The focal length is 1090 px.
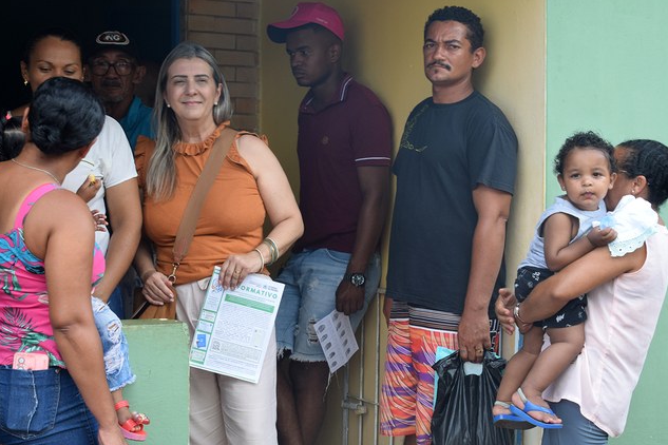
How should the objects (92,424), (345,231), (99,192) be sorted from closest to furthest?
(92,424)
(99,192)
(345,231)

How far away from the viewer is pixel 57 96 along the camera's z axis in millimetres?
3147

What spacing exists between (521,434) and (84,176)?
2.09 m

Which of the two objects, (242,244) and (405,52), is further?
(405,52)

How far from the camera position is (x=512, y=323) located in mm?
4024

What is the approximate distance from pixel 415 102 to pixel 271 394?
1594 millimetres

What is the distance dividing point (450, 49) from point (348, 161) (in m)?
0.97

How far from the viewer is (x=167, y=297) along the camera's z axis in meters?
4.34

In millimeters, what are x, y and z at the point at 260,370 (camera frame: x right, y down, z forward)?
(-294, 590, 4367)

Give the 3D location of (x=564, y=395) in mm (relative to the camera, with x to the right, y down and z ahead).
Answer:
(787, 594, 3738)

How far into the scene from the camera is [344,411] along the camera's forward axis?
568 centimetres

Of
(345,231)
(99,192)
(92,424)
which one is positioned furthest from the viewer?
(345,231)

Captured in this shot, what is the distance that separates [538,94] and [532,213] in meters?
0.49

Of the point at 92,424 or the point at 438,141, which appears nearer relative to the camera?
the point at 92,424

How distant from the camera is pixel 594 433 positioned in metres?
3.71

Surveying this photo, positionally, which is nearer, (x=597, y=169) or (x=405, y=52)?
(x=597, y=169)

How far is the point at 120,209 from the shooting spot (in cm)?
427

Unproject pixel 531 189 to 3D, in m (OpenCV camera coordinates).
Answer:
(0.81, -0.14, 4.50)

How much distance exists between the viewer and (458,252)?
15.1 feet

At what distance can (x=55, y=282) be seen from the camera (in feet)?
9.81

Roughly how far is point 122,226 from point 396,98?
1.71m

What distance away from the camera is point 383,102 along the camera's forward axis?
5502 millimetres

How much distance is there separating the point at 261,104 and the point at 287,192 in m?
2.41
